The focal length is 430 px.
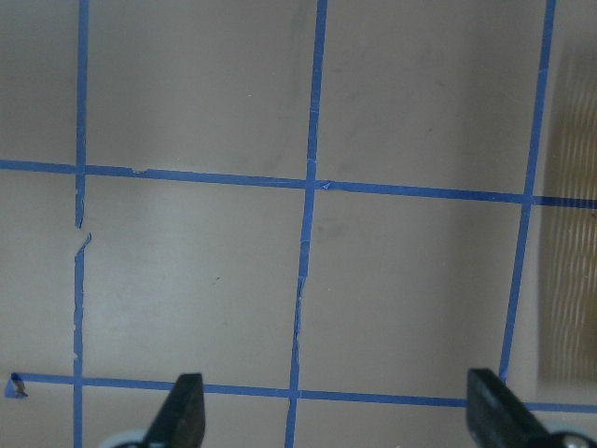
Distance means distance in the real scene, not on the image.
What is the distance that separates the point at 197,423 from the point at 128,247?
37.2 centimetres

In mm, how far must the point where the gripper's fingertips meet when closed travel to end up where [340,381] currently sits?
359

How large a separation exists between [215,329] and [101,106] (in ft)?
0.878

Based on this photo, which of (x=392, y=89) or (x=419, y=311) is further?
(x=419, y=311)

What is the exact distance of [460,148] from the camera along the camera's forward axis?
46.5cm

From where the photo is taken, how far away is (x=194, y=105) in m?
0.455

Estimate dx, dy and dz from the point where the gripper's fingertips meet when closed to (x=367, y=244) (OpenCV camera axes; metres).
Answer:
(0.061, -0.036, 0.316)

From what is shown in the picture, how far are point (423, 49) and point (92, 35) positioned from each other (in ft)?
1.119

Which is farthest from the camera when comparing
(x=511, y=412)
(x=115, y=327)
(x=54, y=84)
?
(x=115, y=327)

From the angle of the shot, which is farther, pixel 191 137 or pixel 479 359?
pixel 479 359

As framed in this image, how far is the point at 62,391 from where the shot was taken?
19.35 inches

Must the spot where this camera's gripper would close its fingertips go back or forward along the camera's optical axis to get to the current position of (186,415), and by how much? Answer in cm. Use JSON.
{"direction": "back", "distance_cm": 3.7}

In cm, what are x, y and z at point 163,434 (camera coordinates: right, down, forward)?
(-3.5, 5.3, 11.0)

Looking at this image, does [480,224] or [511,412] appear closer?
[511,412]

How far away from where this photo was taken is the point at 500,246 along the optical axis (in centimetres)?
48.0

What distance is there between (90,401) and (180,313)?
0.489ft

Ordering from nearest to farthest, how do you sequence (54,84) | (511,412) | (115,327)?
1. (511,412)
2. (54,84)
3. (115,327)

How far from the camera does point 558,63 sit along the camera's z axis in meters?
0.455

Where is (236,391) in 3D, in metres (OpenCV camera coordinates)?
(-0.073, 0.191, 0.495)

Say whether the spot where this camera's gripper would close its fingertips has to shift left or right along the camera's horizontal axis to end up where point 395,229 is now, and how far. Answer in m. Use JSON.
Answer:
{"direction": "right", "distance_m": 0.092}

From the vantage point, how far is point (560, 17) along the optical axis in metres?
0.449

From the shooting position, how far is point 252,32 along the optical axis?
1.465 feet

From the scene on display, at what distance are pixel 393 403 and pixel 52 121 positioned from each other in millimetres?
486

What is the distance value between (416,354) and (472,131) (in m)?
0.254

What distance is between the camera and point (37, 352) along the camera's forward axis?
0.485 m

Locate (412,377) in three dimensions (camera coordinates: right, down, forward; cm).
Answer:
(12.9, 17.6, 49.7)

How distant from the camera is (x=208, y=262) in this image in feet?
1.562
